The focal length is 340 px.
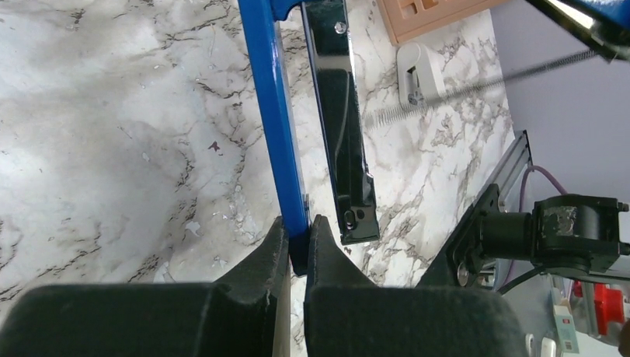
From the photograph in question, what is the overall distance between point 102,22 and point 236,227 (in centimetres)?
12.3

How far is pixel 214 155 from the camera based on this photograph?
19.4 centimetres

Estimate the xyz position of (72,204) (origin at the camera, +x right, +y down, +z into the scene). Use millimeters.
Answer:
(-105, 11, 145)

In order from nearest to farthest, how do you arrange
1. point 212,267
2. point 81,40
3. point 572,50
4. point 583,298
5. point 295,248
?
point 295,248, point 81,40, point 212,267, point 572,50, point 583,298

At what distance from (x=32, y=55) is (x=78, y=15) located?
27mm

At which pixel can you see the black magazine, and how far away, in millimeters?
[341, 107], 114 millimeters

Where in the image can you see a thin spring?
(490, 82)

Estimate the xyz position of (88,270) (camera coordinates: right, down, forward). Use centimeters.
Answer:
(-10.0, 4.0, 14.8)

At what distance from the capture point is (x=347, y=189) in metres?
0.125

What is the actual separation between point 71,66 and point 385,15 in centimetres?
27.3

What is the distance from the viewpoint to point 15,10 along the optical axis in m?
0.136

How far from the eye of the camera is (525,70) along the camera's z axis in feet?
1.994

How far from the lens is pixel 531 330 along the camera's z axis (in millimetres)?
628

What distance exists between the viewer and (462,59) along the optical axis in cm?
47.3

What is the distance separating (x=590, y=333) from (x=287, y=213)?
1.575 meters

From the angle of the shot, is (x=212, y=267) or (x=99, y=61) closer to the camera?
(x=99, y=61)

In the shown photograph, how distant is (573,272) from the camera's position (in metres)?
0.362

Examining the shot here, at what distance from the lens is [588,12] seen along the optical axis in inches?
4.16

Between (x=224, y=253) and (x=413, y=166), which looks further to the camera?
(x=413, y=166)
